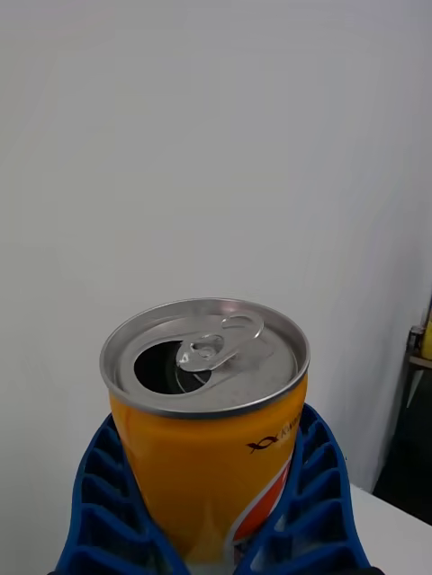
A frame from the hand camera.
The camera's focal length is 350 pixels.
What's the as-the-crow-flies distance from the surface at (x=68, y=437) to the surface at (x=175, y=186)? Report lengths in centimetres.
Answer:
Roughly 19.1 cm.
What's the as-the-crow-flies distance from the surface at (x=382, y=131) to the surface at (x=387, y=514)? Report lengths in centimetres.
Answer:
Roughly 64.2 cm.
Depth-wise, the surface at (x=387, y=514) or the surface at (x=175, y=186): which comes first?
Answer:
The surface at (x=175, y=186).
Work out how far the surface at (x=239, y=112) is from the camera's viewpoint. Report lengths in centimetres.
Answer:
Roughly 29.8 cm.
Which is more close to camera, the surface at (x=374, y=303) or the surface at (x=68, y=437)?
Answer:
The surface at (x=68, y=437).
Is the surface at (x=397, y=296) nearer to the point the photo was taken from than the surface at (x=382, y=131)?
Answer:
No.
